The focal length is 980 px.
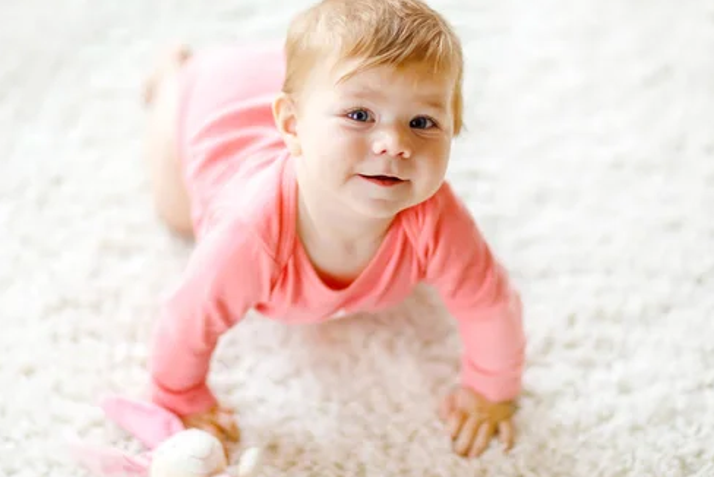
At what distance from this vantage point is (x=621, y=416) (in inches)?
46.9

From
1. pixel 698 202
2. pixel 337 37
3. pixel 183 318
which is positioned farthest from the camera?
pixel 698 202

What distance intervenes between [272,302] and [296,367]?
0.15m

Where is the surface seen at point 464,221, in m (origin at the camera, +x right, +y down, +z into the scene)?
(0.12, -0.02, 1.06)

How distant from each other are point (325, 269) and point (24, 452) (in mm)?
416

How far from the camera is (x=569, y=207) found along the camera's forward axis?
1383 millimetres

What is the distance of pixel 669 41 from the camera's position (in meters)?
1.59

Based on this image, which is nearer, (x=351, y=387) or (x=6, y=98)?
(x=351, y=387)

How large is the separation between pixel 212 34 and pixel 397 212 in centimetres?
70

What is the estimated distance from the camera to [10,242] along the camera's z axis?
1.32m

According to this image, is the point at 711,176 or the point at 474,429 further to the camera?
the point at 711,176

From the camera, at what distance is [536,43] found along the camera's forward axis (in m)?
1.58

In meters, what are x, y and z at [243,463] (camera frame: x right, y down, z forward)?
(-0.12, 0.24, 1.06)

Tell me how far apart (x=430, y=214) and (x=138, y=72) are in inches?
26.9

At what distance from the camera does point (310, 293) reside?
3.56 feet

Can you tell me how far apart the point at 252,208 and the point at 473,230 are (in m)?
0.24

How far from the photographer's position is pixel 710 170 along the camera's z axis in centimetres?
142

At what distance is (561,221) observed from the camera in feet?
4.48

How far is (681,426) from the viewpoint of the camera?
118 cm

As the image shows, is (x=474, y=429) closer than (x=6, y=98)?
Yes

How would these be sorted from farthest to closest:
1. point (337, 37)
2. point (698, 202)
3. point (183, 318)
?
point (698, 202)
point (183, 318)
point (337, 37)

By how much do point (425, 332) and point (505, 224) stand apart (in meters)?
0.21

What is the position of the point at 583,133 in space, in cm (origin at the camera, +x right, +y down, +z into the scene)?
(34, -16, 147)
